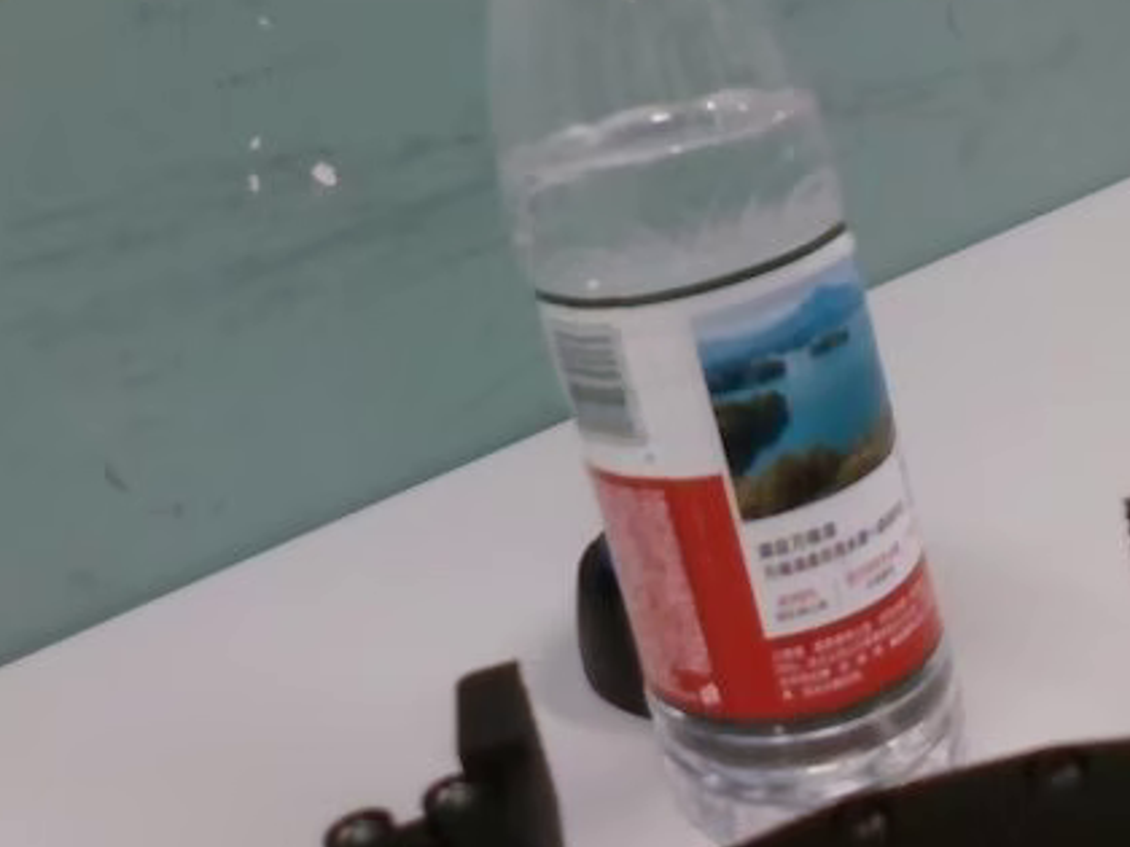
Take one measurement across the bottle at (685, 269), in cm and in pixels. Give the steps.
Actual size ≈ 5.8 cm
Edge pixels: (543, 311), (843, 224)
Size in the image = √((843 - 543)² + (311 - 224)²) = 312 px
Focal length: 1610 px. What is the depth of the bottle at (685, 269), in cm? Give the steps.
Depth = focal length · actual size / size in the image = 1610 · 5.8 / 312 = 29.9 cm
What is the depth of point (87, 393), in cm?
55.3
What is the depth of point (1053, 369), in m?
0.56
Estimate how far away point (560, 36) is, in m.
0.30
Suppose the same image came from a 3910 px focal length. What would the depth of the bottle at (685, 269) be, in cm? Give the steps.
Depth = focal length · actual size / size in the image = 3910 · 5.8 / 312 = 72.7 cm
